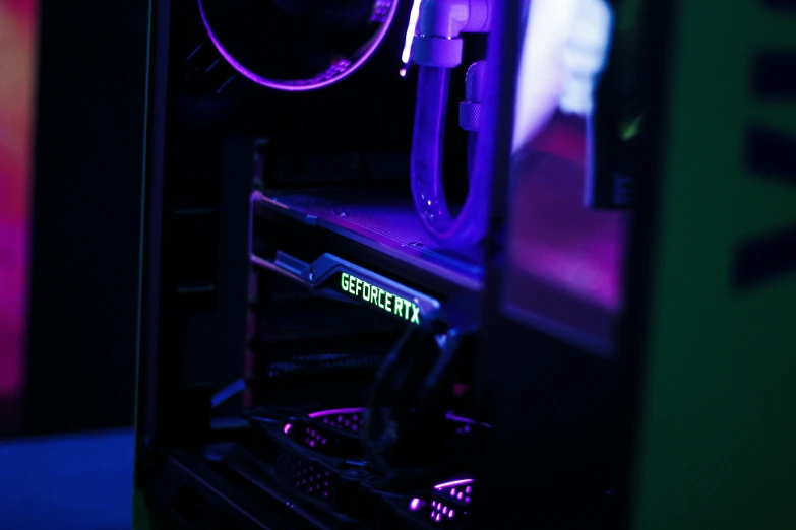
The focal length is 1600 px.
Could you check which is nearer to the camera, the green led glow at (380, 297) or point (657, 160)?
Options: point (657, 160) | the green led glow at (380, 297)
=> point (657, 160)
Compare the depth of point (290, 153) and the coolant tube at (433, 168). Which is farther?
Options: the coolant tube at (433, 168) | point (290, 153)
=> point (290, 153)
Estimate how far from the lens point (610, 324) is.
Options: 63 cm | 127 cm | 256 cm | 31 cm
=> 63 cm
what is distance of point (306, 351) to the camera
Options: 103 cm | 169 cm
=> 103 cm
Estimate the true distance between the green led glow at (380, 297) and the coolant tube at (433, 168).
Options: 5 cm | 3 cm | 7 cm | 12 cm
=> 7 cm
Estimate the true distance between point (290, 153) and point (657, 160).
Options: 44 cm | 124 cm | 74 cm | 26 cm
=> 44 cm
